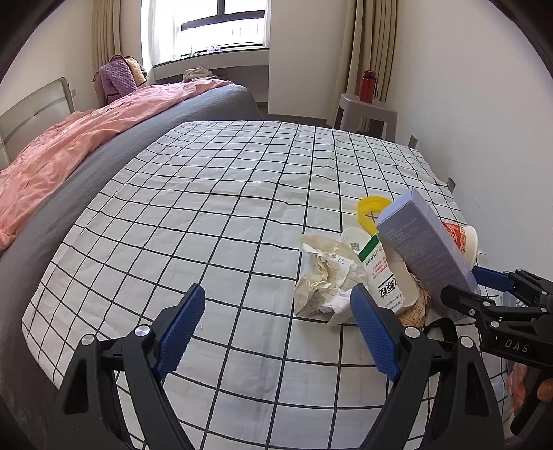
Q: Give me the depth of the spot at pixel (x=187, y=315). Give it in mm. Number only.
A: 86
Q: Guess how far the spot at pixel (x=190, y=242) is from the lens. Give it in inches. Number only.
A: 9.2
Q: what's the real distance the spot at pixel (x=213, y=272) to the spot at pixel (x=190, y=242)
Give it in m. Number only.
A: 0.054
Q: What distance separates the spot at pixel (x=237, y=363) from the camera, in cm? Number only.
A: 14.7
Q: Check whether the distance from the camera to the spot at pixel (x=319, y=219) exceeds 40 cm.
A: no
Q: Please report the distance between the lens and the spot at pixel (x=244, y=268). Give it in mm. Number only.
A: 212
